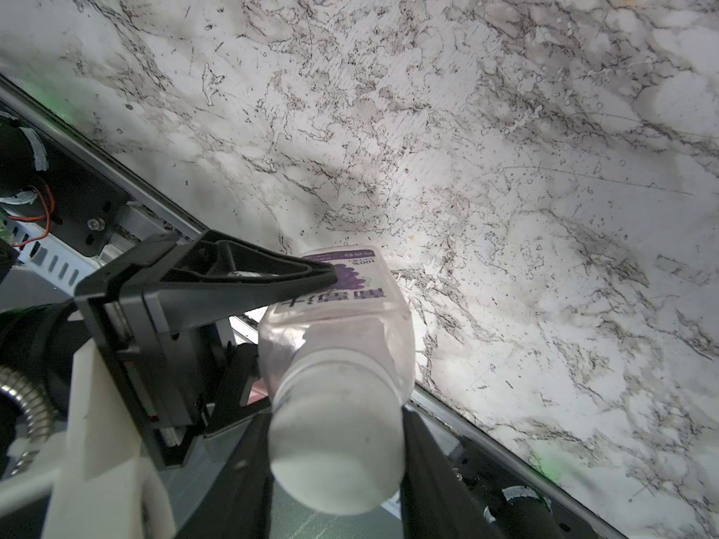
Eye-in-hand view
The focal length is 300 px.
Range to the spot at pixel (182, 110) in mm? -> 257 millimeters
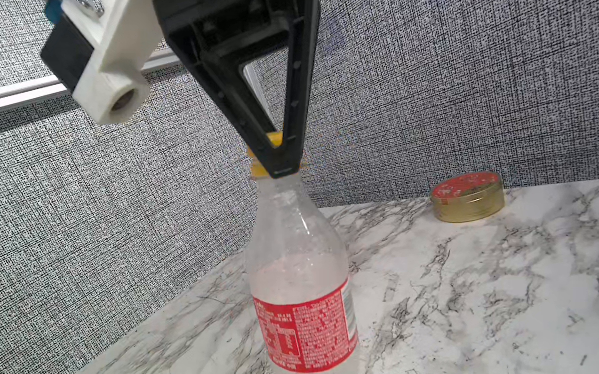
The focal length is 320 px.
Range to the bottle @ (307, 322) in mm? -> 168 millimeters
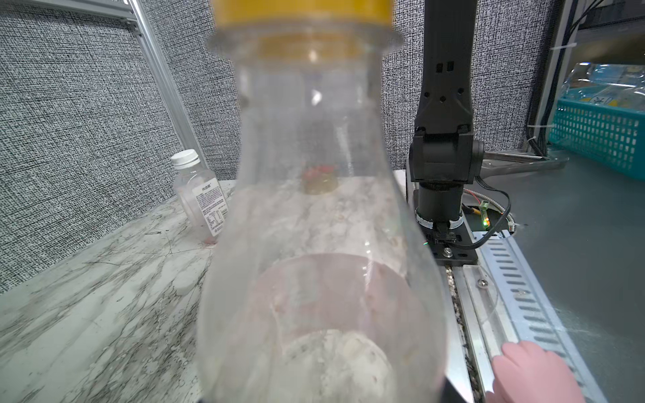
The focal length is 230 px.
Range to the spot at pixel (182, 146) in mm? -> 737 millimeters
